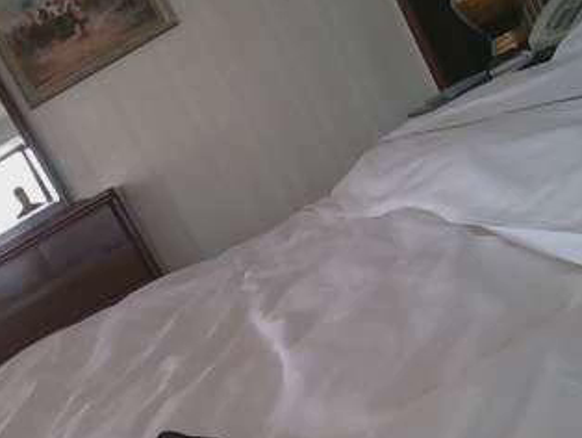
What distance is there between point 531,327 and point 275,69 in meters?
3.140

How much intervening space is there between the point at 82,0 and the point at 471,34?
172.4 cm

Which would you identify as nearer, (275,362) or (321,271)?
(275,362)

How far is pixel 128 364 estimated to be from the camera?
0.942 metres

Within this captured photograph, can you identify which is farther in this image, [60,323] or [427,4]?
[427,4]

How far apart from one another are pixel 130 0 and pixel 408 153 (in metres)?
2.597

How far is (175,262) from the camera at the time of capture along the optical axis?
3.474 m

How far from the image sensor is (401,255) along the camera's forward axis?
2.496 ft

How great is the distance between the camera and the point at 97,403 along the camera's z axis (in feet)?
2.627

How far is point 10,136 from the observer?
3.298m

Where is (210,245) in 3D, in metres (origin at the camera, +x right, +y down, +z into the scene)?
(-0.390, 0.133, 3.499)

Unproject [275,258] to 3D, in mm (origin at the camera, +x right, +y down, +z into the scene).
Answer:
(-28, 69, 1232)

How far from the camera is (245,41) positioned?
137.04 inches

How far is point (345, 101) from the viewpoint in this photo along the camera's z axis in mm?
3572

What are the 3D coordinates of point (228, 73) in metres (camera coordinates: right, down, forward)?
(-0.296, -0.667, 3.476)

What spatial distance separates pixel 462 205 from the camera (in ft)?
2.527

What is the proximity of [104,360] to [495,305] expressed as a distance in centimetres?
67.2

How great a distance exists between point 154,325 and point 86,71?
2500 mm

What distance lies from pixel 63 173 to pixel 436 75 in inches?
70.00

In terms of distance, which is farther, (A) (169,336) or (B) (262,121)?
(B) (262,121)

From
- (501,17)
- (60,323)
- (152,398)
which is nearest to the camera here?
(152,398)

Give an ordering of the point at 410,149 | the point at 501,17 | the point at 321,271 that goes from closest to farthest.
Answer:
the point at 321,271
the point at 410,149
the point at 501,17

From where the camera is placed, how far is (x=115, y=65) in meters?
3.386
